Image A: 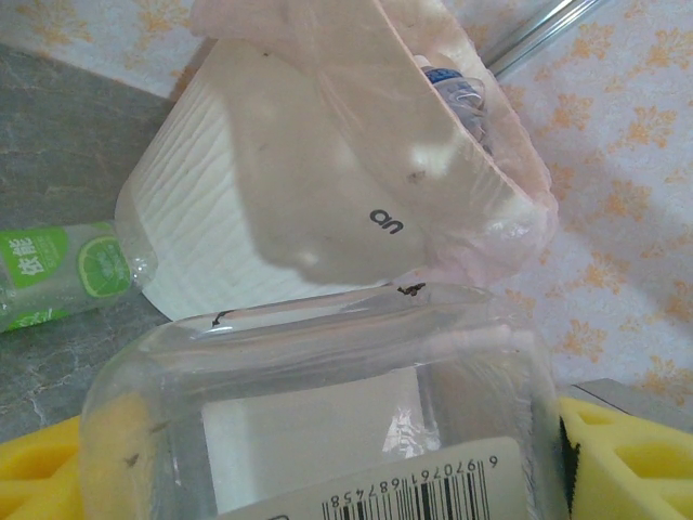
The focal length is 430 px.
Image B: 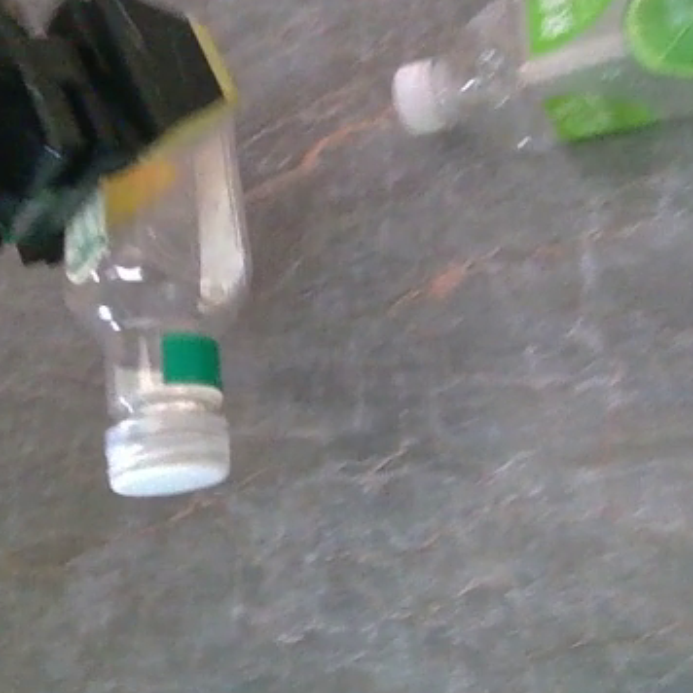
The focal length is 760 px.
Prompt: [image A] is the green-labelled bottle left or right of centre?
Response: left

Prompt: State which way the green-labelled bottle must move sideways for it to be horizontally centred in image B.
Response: left

